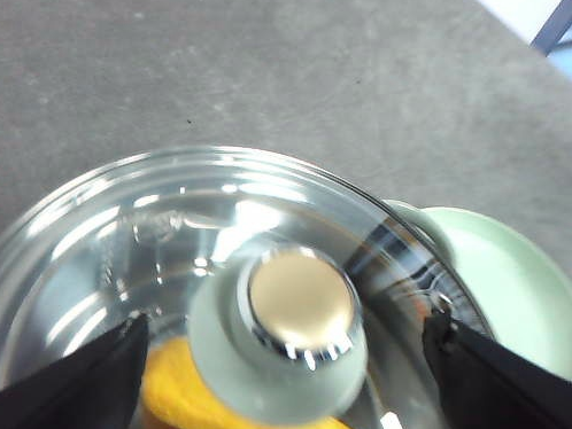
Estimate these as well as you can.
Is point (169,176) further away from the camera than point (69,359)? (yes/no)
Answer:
Yes
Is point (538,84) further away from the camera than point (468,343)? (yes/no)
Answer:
Yes
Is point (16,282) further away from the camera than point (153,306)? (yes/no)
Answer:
No
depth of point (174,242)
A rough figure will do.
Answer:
31 centimetres
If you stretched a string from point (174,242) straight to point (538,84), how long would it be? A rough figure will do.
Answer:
66 centimetres
